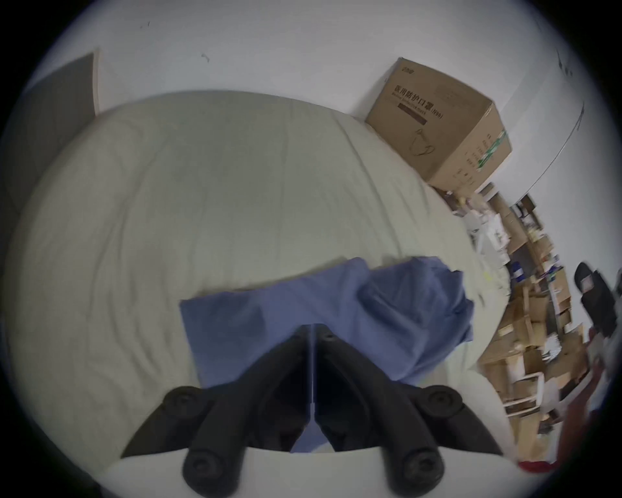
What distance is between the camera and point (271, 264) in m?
0.217

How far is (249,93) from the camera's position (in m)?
0.588

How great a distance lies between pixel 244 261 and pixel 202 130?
36.4 centimetres

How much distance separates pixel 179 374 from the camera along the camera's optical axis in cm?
11.9

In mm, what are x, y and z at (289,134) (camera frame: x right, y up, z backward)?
(-59, 308, -426)

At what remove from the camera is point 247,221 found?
0.777ft

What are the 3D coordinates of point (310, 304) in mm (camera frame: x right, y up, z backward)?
(0, -61, -200)

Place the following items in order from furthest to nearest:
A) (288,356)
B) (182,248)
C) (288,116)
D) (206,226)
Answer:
(288,116)
(206,226)
(182,248)
(288,356)

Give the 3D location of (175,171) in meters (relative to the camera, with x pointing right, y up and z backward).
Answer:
(-0.229, 0.134, -0.238)

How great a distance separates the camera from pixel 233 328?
6.05 inches

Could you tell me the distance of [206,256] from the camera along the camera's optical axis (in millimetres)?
192

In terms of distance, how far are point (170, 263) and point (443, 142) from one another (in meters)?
0.912

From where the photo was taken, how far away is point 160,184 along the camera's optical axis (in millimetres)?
215

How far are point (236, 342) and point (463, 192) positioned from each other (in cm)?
117.8

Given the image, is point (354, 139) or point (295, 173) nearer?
point (295, 173)

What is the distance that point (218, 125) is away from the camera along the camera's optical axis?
35.6 centimetres

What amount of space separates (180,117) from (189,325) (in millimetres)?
539

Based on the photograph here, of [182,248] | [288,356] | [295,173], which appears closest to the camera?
[288,356]

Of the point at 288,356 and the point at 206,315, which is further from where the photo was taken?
the point at 206,315

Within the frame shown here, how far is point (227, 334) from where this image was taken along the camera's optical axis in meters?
0.149

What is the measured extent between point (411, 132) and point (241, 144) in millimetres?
775

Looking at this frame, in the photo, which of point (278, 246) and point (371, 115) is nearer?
point (278, 246)

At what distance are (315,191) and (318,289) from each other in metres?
0.187
